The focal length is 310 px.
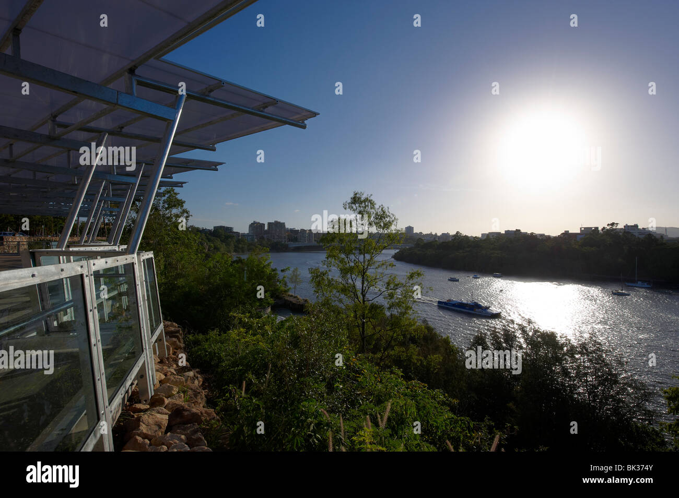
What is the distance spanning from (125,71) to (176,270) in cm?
1100

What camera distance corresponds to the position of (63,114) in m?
3.90

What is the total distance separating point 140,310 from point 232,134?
10.8ft

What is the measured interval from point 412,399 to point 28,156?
8214mm

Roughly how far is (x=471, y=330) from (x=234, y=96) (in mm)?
24861

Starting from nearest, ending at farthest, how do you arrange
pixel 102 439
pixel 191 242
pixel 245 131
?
pixel 102 439
pixel 245 131
pixel 191 242

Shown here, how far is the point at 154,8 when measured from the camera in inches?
87.1

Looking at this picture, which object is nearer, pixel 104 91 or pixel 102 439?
pixel 102 439

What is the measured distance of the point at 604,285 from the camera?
122 ft

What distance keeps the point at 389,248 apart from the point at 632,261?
3574 cm

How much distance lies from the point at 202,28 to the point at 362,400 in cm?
410

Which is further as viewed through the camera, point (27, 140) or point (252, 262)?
point (252, 262)

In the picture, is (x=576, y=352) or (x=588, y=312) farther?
(x=588, y=312)

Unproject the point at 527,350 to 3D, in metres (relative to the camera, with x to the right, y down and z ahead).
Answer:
(10.08, 5.44, 16.84)

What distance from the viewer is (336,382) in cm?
404

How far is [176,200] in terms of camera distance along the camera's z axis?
14.0 m

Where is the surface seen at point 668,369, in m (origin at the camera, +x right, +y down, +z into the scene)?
(18.39, 6.72, 17.58)

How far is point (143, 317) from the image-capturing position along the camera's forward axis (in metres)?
3.49

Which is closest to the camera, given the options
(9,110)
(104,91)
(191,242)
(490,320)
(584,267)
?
(104,91)

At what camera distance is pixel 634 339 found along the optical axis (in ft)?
70.0

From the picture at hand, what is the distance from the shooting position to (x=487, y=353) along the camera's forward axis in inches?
710

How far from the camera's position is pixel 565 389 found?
13.9m
